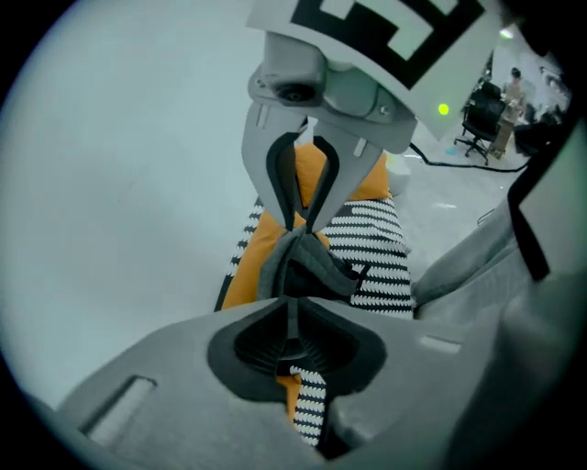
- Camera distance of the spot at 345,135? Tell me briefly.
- The distance between the lens and the spot at 345,135 is 82 millimeters.
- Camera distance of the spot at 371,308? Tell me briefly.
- The distance between the lens and the spot at 371,308 is 455 millimeters.
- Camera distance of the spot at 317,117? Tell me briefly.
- The distance between the lens and the spot at 317,117 is 79 millimeters.
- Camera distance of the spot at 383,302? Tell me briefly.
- The distance between the lens and the spot at 383,302 is 460 millimeters.
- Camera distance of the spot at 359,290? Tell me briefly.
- The distance between the lens and the spot at 359,290 is 495 millimeters.
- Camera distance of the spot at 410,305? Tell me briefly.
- The distance between the lens and the spot at 410,305 is 442 millimeters.
